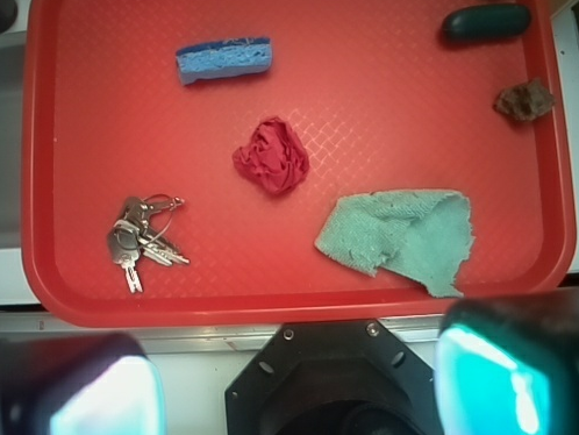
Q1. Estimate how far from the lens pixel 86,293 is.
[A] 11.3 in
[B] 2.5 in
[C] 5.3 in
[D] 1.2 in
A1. A

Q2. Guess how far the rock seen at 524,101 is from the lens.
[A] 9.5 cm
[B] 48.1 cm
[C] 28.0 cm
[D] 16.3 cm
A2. C

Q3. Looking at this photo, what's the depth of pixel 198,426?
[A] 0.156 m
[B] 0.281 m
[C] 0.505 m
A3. B

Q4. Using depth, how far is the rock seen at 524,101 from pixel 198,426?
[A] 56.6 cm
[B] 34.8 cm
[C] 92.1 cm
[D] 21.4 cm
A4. B

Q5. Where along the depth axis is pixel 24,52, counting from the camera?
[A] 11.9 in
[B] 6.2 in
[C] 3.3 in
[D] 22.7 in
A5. A

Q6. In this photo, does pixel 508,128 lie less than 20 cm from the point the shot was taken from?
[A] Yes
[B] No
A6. B

